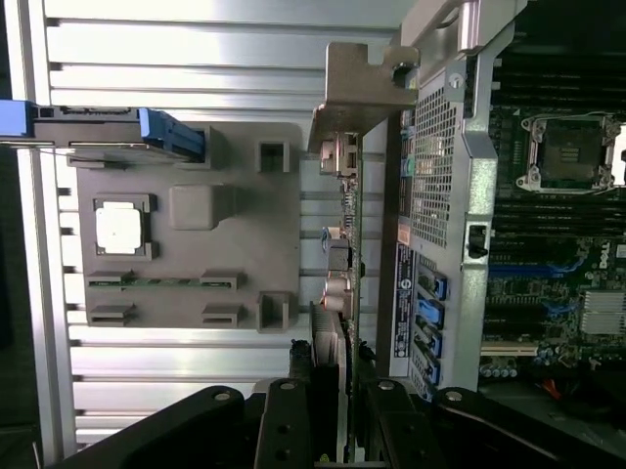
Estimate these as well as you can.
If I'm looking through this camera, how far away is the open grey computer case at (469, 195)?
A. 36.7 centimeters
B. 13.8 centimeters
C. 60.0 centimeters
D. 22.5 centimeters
D
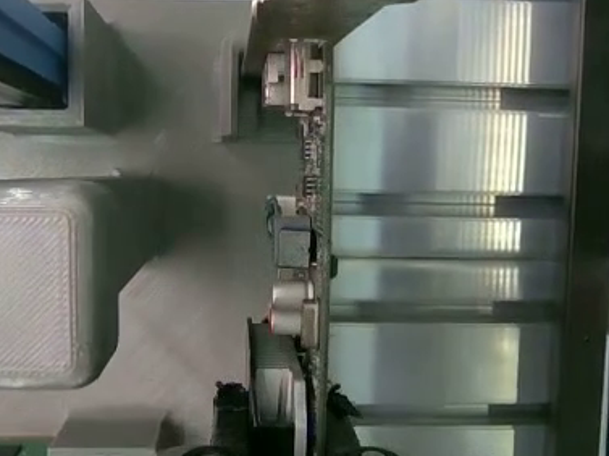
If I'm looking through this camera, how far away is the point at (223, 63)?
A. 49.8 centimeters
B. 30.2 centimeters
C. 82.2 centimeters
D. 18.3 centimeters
D
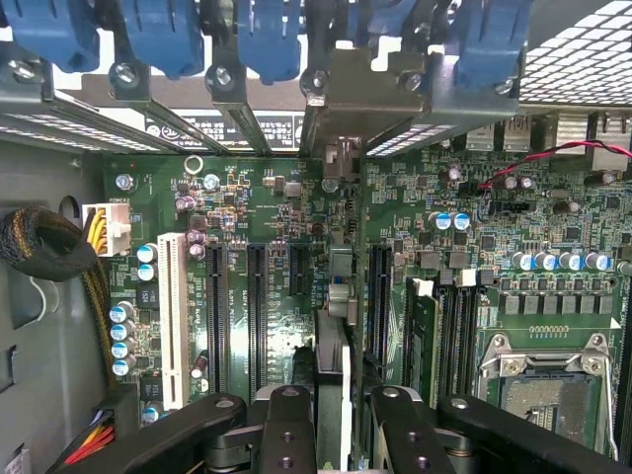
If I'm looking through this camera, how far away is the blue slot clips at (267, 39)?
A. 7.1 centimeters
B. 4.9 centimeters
A
